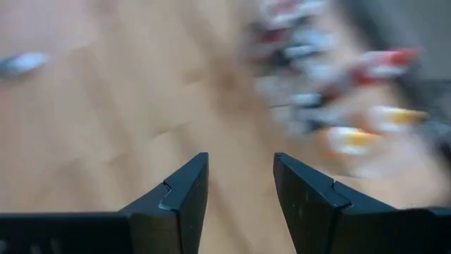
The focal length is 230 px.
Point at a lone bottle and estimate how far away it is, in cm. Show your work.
Location: (21, 64)
Edges: (20, 54), (24, 74)
Span in pixels = √((24 - 20)² + (74 - 54)²) = 20 px
Actual span ≈ 2.6 cm
Depth = focal length · actual span / span in pixels = 230 · 2.6 / 20 = 29.9 cm
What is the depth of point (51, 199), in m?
0.260
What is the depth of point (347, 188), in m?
0.071
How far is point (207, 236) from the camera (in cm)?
27.9
